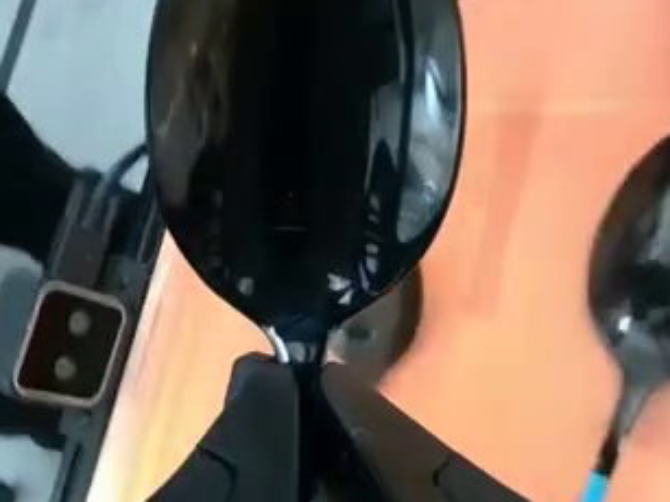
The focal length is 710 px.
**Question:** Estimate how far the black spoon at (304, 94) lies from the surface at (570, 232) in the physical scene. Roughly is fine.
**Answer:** 0.15m

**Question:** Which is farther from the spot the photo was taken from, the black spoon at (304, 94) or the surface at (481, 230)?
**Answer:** the surface at (481, 230)

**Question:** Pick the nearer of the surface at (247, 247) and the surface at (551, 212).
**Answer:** the surface at (247, 247)

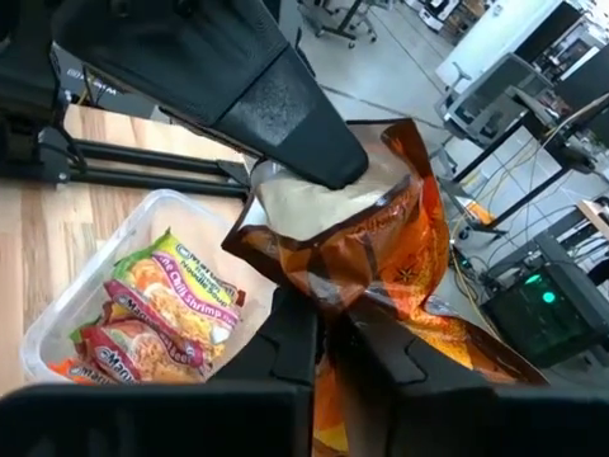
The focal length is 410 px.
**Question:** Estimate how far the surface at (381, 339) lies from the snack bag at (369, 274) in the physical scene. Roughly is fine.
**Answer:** 0.03m

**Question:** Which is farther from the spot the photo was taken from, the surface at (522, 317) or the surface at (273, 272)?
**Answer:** the surface at (522, 317)

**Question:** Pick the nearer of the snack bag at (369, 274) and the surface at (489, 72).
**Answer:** the snack bag at (369, 274)

